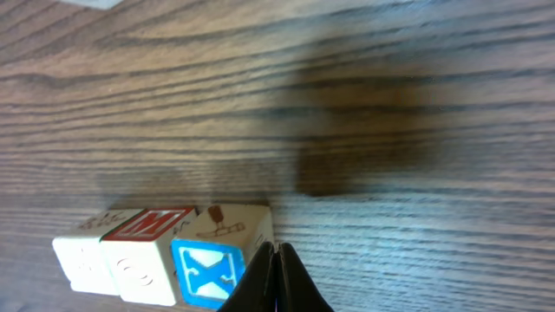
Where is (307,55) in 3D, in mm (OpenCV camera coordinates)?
(11, -35, 99)

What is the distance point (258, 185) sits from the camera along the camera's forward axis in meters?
0.120

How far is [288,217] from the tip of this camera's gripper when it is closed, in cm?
2.8

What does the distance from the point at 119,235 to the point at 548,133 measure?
6.24 inches

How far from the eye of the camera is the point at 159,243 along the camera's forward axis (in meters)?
0.110

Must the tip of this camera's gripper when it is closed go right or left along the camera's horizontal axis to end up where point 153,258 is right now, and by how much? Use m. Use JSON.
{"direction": "left", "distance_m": 0.048}

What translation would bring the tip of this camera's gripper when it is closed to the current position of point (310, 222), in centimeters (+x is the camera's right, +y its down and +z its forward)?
(1.5, -0.6, 2.3)

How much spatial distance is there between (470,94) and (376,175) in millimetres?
39

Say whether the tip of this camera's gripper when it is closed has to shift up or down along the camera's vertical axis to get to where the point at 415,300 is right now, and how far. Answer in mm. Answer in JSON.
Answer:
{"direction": "down", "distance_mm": 25}

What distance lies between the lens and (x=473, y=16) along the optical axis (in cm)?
8.2

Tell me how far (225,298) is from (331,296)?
0.166 feet

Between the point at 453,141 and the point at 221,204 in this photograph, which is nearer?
the point at 453,141

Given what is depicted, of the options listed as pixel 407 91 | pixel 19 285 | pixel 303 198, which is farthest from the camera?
pixel 19 285

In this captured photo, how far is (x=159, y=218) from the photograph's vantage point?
0.128 meters

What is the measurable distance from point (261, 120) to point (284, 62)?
2.3 centimetres

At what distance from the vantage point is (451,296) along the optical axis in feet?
0.356

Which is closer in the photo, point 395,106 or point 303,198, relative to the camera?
point 395,106

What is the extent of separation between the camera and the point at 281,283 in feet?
0.229

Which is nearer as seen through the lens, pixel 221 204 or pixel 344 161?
pixel 344 161

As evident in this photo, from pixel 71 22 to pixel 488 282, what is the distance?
0.664 feet

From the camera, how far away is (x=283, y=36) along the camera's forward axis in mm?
100

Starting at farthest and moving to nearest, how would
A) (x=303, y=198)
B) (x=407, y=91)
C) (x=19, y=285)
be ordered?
(x=19, y=285)
(x=303, y=198)
(x=407, y=91)

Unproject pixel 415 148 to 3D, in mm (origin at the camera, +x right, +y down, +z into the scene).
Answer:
(49, -2, 97)

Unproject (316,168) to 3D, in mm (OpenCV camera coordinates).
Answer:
(16, 5, 110)

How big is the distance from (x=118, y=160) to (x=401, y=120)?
131 millimetres

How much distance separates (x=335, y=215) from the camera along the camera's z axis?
0.374 feet

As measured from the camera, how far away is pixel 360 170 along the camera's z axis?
0.345 feet
